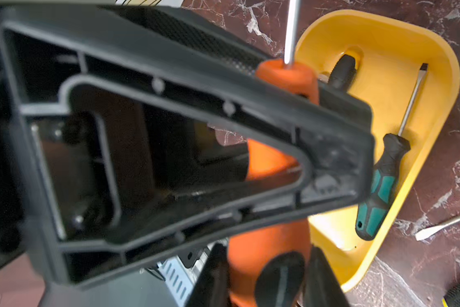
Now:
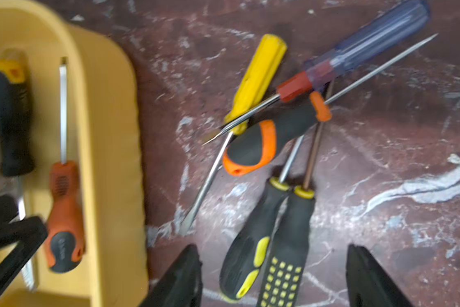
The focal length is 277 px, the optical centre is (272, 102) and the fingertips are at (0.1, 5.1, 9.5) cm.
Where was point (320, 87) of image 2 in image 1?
out of view
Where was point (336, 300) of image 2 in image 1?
out of view
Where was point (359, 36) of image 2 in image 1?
out of view
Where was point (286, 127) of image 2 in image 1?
out of view
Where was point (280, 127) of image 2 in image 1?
out of view
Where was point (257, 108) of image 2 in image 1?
out of view
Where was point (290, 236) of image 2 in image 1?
out of view
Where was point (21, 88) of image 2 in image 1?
[354, 73]
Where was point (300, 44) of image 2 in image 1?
out of view
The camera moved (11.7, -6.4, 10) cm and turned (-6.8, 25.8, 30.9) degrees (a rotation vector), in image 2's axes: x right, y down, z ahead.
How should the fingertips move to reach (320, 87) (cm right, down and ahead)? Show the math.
Same point in image 1: out of view, so can't triangulate
Estimated depth ≈ 18.4 cm
Right of the camera = (x - centre x) · depth / focal length = (320 - 272) · 18.4 / 277 = 3.2 cm
Down from the camera = (y - centre y) · depth / focal length = (87 - 102) · 18.4 / 277 = -1.0 cm
From the fingertips = (right, down, depth) - fingertips = (3.2, -1.0, 18.4) - (0.1, 5.1, 9.5) = (3.1, -6.1, 8.9) cm
Would closing now pinch that exact spot? no
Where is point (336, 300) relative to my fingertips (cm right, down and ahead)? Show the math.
Same point in image 1: out of view, so can't triangulate
Estimated depth ≈ 20.1 cm
Right of the camera ≈ 4.7 cm
Down from the camera ≈ 13.4 cm
From the fingertips = (right, down, depth) - fingertips = (4.7, 13.4, 20.1) - (0.1, 5.1, 9.5) = (4.6, 8.3, 10.6) cm
Would closing now pinch that exact spot? no
